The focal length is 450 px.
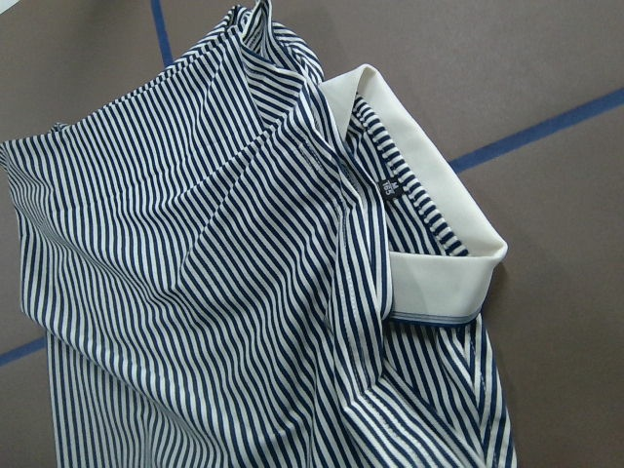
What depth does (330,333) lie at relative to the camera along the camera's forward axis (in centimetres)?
28.0

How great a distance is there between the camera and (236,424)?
0.920 feet

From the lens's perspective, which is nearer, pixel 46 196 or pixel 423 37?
pixel 423 37

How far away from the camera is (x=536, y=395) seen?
0.24 m

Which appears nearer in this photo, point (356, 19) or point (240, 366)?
point (240, 366)

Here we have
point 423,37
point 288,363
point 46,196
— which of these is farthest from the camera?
point 46,196

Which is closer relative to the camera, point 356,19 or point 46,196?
point 356,19

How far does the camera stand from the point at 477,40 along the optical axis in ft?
1.00

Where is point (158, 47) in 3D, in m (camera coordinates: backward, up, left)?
(-0.416, 0.171, 0.143)

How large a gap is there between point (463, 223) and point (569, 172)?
69 mm

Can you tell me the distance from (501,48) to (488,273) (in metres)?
0.15

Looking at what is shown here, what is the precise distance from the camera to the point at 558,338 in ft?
0.80

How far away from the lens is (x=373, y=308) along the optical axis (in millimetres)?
260

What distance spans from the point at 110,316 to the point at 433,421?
0.24 meters

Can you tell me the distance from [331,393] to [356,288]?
0.210ft

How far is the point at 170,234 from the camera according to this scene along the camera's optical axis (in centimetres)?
34.6

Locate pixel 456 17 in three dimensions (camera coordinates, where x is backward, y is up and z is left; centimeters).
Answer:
(-31.4, 15.1, -10.0)

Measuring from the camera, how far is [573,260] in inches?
9.85

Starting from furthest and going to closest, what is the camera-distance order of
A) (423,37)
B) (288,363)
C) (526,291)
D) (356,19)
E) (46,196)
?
1. (46,196)
2. (356,19)
3. (423,37)
4. (288,363)
5. (526,291)

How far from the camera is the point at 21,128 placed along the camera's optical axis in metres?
0.46

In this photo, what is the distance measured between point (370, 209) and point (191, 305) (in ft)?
0.47

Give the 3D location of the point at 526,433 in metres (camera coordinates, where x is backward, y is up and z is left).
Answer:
(-0.238, -0.106, -0.113)

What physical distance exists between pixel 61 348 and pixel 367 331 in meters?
0.25
